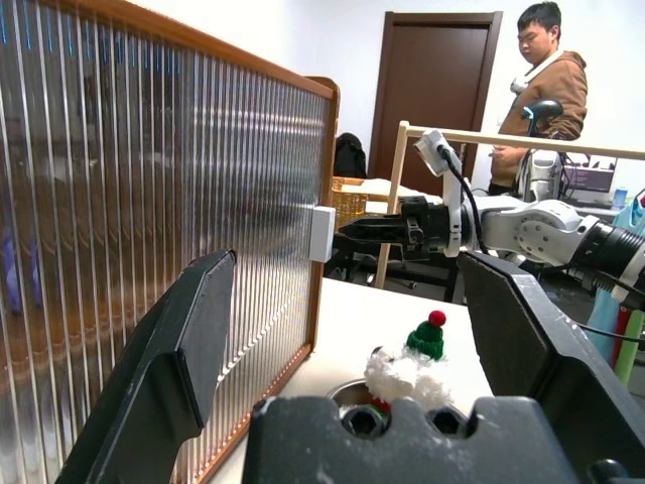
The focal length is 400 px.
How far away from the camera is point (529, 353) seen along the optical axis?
0.074 meters

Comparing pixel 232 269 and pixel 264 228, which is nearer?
pixel 232 269

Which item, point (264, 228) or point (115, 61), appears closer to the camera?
point (115, 61)

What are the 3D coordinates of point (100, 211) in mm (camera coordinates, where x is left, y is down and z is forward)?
(94, -14, 167)

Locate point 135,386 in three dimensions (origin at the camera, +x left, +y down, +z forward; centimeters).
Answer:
(3.0, 2.2, 6.3)

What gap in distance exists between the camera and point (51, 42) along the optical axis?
13.5 centimetres

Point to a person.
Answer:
(544,70)

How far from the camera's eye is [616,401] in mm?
60

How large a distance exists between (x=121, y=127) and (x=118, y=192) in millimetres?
28

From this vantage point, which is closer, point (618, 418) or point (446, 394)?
point (618, 418)

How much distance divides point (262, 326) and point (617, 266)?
1.040 feet

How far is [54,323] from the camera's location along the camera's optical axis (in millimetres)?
158

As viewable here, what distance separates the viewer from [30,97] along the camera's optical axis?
0.434 feet

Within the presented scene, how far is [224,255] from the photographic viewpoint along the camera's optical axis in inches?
4.05

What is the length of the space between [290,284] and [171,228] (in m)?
0.192

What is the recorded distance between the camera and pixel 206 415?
0.244 feet

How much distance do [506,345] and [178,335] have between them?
65 mm

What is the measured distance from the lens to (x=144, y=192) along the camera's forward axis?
7.39 inches
